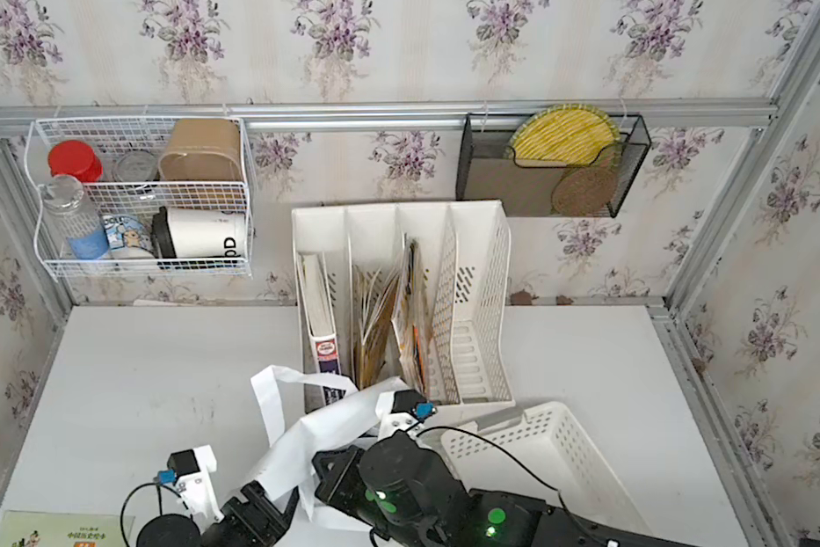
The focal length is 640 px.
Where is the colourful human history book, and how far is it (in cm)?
(411, 297), 92.3 cm
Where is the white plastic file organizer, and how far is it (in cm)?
(418, 291), 90.2 cm
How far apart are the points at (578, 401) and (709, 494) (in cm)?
23.7
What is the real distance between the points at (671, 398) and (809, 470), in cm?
22.1
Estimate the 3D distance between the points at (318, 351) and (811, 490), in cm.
75.7
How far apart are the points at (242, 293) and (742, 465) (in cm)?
93.5
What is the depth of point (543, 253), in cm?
119.6
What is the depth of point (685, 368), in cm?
115.6
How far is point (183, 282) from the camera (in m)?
1.236
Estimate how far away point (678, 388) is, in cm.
110.5
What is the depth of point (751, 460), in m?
1.067
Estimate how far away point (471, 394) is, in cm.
107.6
